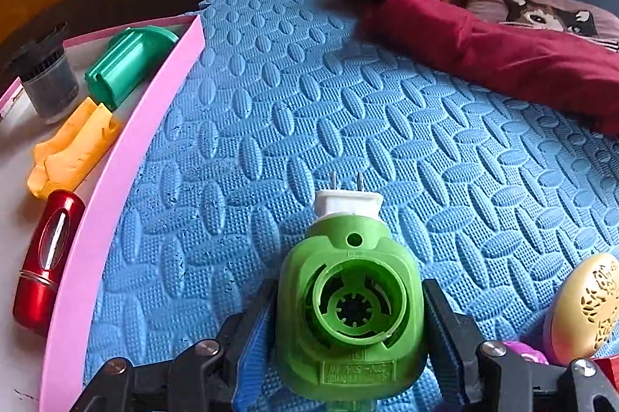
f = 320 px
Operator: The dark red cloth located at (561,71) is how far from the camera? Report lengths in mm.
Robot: 204 millimeters
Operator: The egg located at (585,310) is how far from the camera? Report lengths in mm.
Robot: 105 millimeters
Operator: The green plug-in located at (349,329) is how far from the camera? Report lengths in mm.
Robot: 91 millimeters
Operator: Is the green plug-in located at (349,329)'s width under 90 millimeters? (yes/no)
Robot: yes
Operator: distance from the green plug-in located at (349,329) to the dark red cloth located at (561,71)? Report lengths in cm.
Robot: 24.9 centimeters
